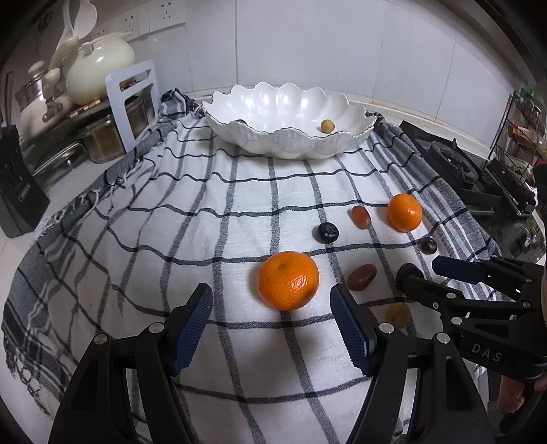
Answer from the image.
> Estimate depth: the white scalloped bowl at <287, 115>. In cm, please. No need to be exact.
Depth: 38 cm.
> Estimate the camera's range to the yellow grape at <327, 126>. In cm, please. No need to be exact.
The yellow grape at <327, 126> sits about 33 cm away.
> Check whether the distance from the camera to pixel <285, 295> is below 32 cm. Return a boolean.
True
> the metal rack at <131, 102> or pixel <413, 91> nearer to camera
It's the metal rack at <131, 102>.
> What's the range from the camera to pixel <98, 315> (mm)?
Roughly 139 mm from the viewpoint.
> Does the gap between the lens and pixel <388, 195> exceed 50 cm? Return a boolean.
False
